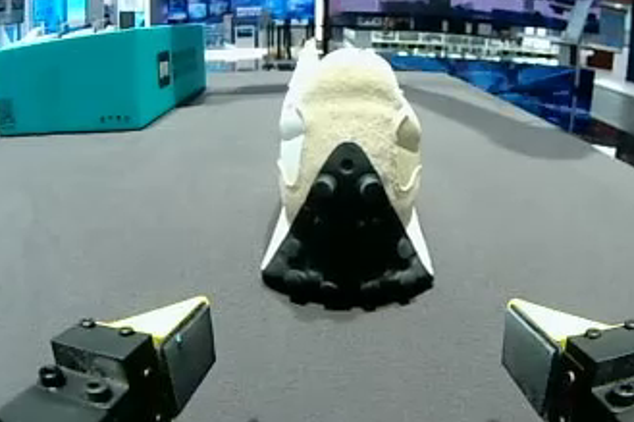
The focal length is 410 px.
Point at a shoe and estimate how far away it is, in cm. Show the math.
Location: (345, 247)
Edge pixels: (343, 306), (374, 52)
Size in the image = √((374 − 343)² + (306 − 52)²) = 256 px
Physical size ≈ 12.5 cm
Depth = focal length × physical size / size in the image = 410 × 12.5 / 256 = 20.0 cm
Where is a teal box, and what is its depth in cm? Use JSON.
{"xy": [114, 79], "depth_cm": 46.0}
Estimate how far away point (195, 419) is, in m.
0.121
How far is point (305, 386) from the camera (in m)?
0.146
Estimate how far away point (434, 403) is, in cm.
13.9
